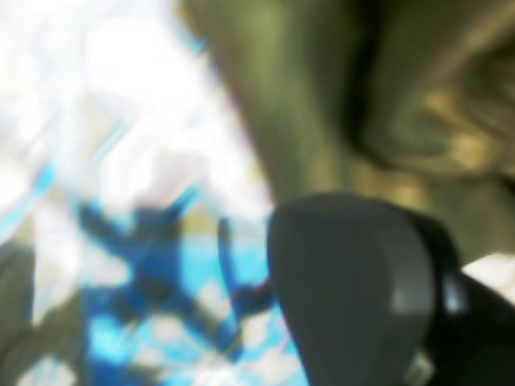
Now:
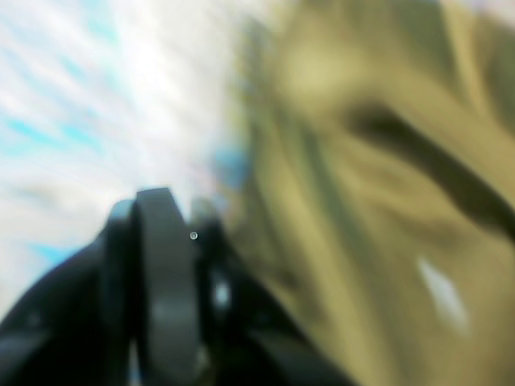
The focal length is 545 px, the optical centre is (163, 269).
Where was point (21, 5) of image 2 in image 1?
out of view
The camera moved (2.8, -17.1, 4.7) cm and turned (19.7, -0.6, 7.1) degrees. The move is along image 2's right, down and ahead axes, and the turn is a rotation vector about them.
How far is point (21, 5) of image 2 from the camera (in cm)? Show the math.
Same point in image 1: out of view, so can't triangulate
Depth by eye ≈ 18.0 cm
